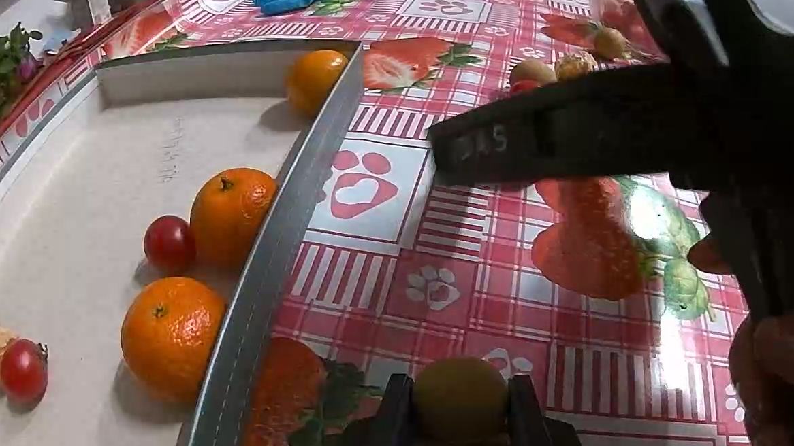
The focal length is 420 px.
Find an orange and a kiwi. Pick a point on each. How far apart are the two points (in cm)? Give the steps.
Orange: at (171, 326), depth ≈ 9.7 cm
Kiwi: at (458, 399), depth ≈ 10.5 cm
Gap in the image plane ≈ 8.2 cm
Depth gap = 10.5 − 9.7 = 0.8 cm
Total distance = √(gap in the image plane² + depth gap²) = √(8.2² + 0.8²) = 8.2 cm
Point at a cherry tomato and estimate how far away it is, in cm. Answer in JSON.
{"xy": [167, 243], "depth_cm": 12.8}
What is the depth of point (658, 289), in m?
0.16
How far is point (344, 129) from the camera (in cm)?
19.5
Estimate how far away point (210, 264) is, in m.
0.14
